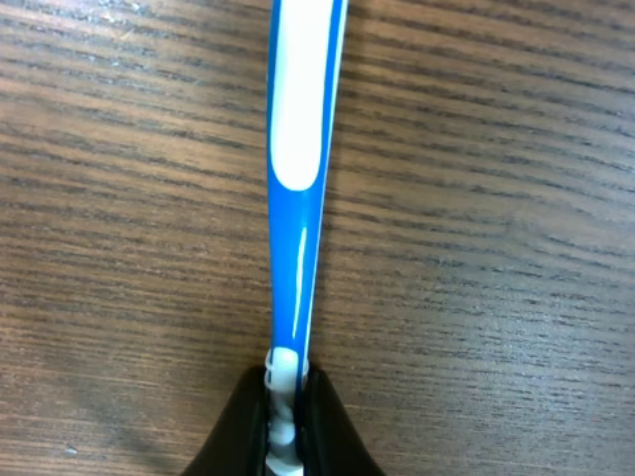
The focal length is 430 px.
Q: What's the camera depth reading for the spot at pixel 54,201 (meters)?
A: 0.075 m
Q: Straight-line distance, the spot at pixel 345,372 to the spot at pixel 418,288 (meters)?
A: 0.026 m
Q: How far off is the spot at pixel 517,62 from the spot at pixel 360,241 (meters)?
A: 0.039 m
Q: what is distance between the spot at pixel 50,385 and the spot at pixel 78,278
(in meters)
A: 0.031 m
Q: From this vantage point, how far off is the spot at pixel 50,385 (meters)?
A: 0.094 m
